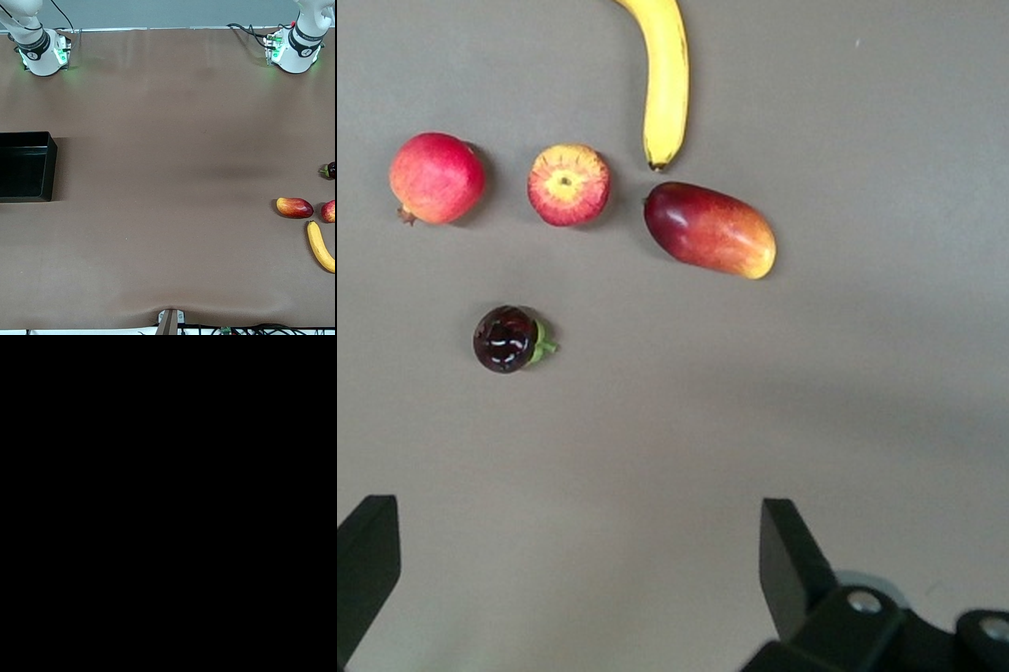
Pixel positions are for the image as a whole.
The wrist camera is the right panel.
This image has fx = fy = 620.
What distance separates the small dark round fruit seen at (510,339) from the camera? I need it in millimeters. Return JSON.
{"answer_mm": 554}
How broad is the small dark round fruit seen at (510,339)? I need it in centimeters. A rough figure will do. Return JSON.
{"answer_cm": 7}
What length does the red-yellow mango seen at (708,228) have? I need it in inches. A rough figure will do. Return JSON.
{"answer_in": 5}
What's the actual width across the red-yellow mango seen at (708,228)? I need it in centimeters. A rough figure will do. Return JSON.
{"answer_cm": 6}
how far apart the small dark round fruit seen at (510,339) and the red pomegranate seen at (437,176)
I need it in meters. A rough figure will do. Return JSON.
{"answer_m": 0.15}
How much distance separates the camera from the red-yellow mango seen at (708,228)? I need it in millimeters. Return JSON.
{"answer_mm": 516}
